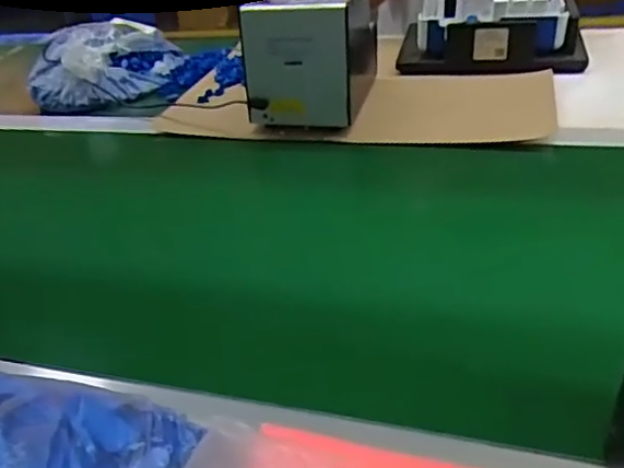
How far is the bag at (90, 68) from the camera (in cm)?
98.9
